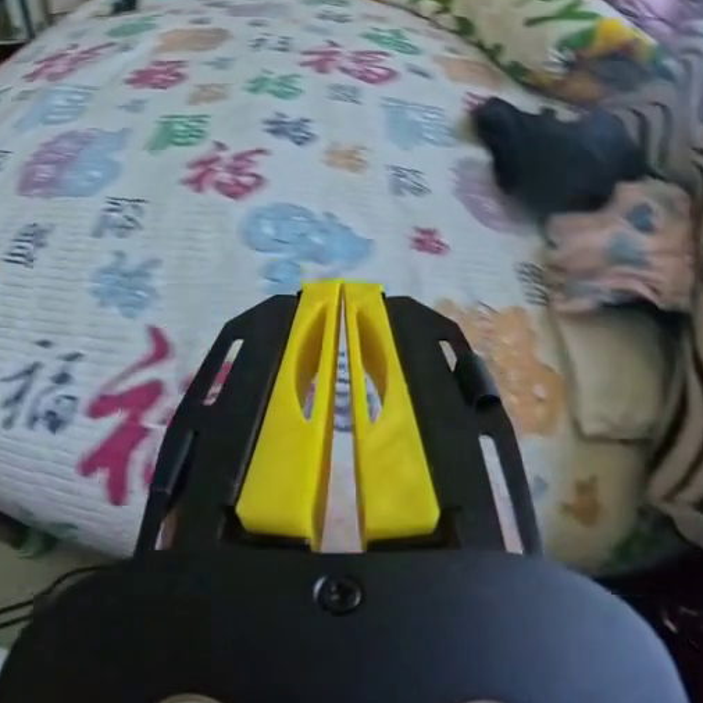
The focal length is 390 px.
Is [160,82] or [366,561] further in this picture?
[160,82]

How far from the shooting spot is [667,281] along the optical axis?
1.294 ft

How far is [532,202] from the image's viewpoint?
0.548 m

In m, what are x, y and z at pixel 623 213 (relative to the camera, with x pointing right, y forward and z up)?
(0.396, 0.461, 0.185)

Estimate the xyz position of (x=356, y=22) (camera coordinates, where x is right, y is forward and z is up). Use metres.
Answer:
(0.020, 0.818, 0.882)

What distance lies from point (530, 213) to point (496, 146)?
5.72 inches

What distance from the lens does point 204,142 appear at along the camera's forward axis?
50.3 cm

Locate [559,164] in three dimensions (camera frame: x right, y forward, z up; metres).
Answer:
(0.317, 0.494, 0.269)

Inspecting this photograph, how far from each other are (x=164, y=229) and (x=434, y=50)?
2.811ft

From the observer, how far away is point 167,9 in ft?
2.497

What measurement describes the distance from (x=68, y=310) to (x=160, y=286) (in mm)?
112

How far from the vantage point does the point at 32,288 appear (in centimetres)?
36.7

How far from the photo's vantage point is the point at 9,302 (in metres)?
0.354

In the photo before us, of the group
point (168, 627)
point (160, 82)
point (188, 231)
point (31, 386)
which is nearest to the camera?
point (168, 627)

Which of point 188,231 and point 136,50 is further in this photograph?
point 136,50

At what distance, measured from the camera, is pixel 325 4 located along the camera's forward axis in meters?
0.866

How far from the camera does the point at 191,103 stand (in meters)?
0.545

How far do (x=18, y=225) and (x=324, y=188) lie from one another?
43.8 cm

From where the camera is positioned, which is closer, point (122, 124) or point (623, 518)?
point (623, 518)

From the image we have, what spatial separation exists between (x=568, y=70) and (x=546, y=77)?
0.214ft

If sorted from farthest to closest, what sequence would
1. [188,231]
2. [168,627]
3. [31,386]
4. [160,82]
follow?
[160,82], [188,231], [31,386], [168,627]

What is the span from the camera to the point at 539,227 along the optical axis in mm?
552

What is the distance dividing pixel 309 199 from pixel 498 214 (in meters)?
0.287
